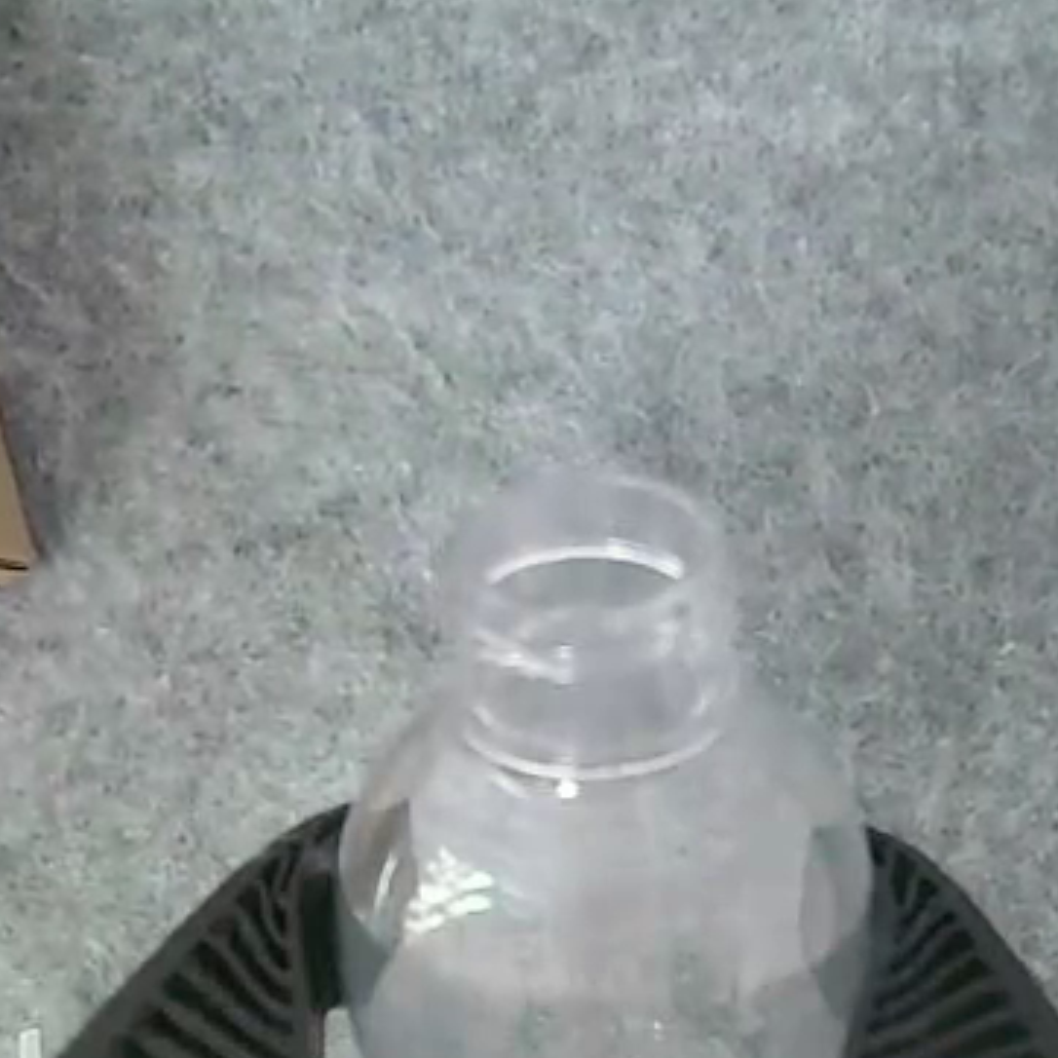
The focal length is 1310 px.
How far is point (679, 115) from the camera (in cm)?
21.6
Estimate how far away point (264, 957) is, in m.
0.108
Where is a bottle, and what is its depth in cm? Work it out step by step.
Pixel: (603, 925)
Opposite edges: (340, 903), (866, 903)
Size in the image = 866 − 340 = 526 px
Real size ≈ 4.8 cm
Distance = focal length × real size / size in the image = 1310 × 4.8 / 526 = 12.0 cm
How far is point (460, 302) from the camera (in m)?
0.215
